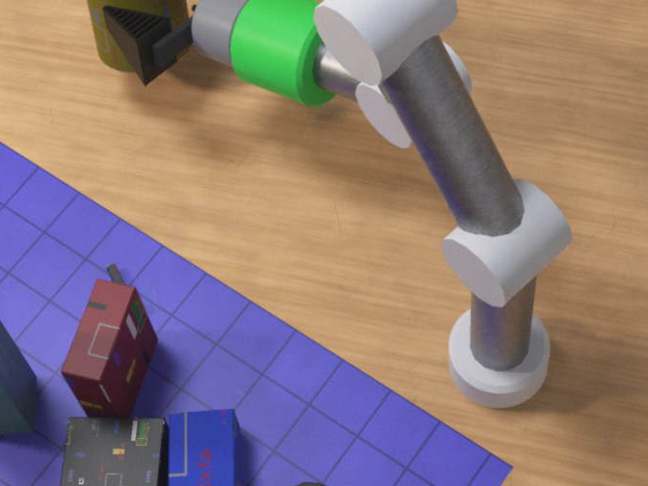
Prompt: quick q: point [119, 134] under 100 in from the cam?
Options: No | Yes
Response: Yes

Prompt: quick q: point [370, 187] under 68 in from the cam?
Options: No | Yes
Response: Yes

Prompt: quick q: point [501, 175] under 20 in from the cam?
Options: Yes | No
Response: No

